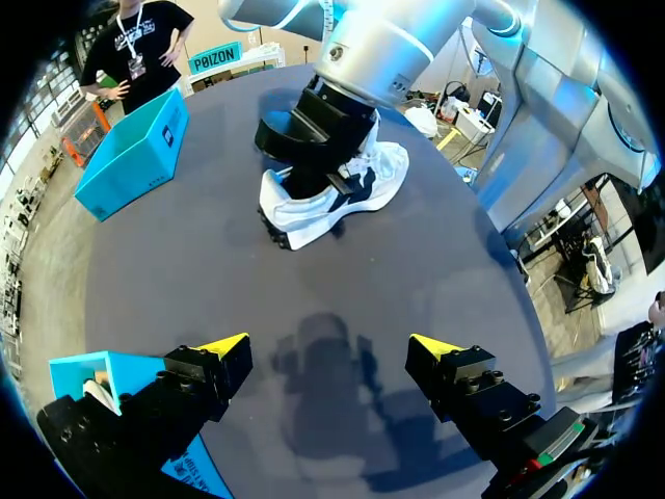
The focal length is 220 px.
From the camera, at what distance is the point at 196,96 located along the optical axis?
0.642 meters

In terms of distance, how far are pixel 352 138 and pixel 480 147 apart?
235.1 cm

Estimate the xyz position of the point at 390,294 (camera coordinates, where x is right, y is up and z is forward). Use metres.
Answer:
(0.086, -0.058, 0.307)

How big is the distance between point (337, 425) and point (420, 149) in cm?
57.1

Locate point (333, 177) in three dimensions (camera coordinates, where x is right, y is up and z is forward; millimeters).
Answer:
(3, 90, 244)

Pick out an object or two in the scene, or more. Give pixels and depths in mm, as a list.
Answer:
- shoe (360, 187): 315 mm

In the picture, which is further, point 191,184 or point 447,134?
point 447,134

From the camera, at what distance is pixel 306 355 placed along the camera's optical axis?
0.270 metres

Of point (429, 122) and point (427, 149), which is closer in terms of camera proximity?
point (427, 149)

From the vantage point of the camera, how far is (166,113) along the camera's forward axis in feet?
1.205

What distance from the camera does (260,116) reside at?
508mm

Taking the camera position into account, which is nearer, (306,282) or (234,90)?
(306,282)

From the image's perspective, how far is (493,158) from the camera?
57.2cm

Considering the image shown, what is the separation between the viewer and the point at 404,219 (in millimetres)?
363

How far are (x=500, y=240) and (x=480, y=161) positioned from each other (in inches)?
72.46

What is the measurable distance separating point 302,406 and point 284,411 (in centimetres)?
2.7

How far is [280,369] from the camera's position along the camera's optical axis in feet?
0.854

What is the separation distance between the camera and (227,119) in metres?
0.514
